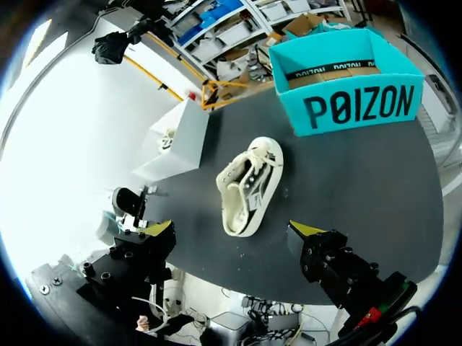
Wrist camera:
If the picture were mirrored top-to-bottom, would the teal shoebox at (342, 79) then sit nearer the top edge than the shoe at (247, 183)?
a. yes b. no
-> b.
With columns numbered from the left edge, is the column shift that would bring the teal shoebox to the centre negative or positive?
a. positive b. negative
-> b.
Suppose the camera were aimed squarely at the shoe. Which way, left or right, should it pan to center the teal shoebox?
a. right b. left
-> a.
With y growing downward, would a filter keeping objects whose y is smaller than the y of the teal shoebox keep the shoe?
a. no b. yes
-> a.
